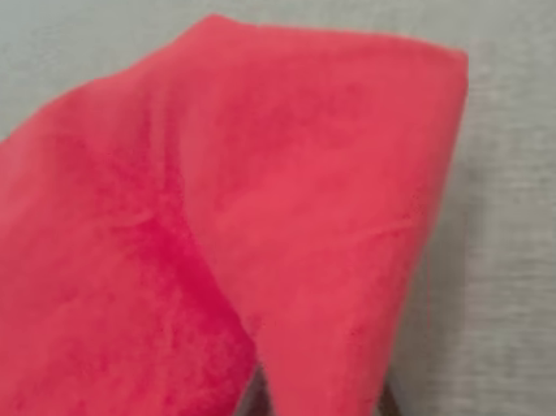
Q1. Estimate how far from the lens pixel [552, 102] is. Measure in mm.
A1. 140 mm

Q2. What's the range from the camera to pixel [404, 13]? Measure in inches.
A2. 7.6 in

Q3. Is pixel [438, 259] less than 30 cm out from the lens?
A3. yep

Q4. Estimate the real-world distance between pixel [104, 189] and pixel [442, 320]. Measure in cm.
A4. 7.3 cm

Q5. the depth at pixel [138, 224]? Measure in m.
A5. 0.132 m

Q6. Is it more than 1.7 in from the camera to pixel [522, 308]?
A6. yep

